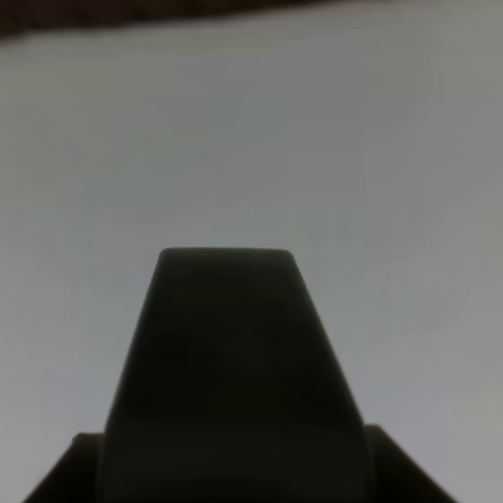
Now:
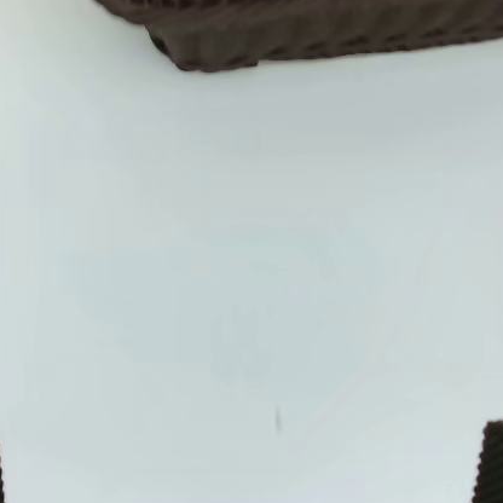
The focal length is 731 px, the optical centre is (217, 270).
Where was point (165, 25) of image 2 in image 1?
out of view
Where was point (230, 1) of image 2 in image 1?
out of view
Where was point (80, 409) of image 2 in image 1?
out of view
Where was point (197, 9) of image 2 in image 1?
out of view
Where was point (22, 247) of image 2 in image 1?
out of view
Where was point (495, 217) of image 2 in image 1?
[264, 215]
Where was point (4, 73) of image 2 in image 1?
out of view
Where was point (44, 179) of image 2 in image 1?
out of view
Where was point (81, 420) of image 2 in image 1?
out of view
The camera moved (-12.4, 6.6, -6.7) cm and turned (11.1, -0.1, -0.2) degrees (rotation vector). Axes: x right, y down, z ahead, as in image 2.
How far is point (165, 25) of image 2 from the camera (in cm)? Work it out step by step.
Same point in image 1: out of view, so can't triangulate
Estimated depth ≈ 31.5 cm
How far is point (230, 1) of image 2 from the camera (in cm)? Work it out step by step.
Same point in image 1: out of view, so can't triangulate
Estimated depth ≈ 30.5 cm
